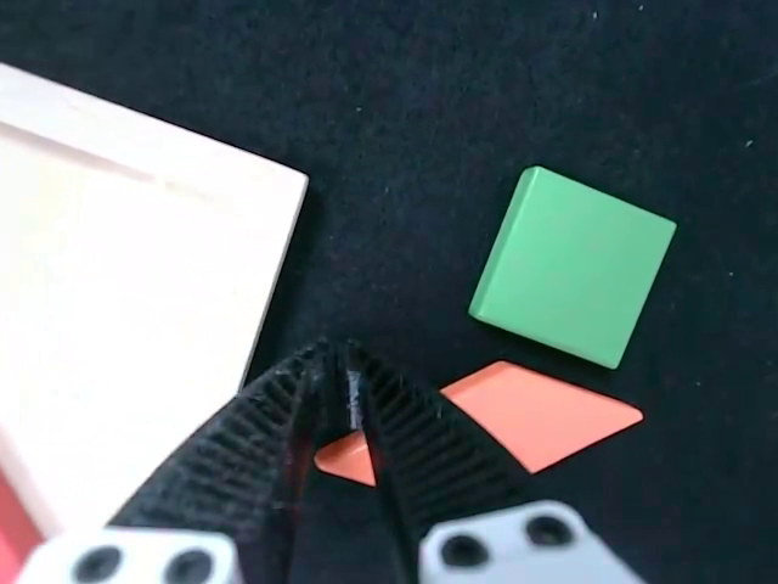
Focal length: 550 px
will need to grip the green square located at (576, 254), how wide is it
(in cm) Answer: About 3.7 centimeters across.
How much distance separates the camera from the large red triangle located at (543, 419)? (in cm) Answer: 12.6 centimeters, roughly.
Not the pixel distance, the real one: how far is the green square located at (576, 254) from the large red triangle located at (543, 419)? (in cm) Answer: approx 3.8 centimeters
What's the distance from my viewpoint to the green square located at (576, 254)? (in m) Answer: 0.122 meters or so.
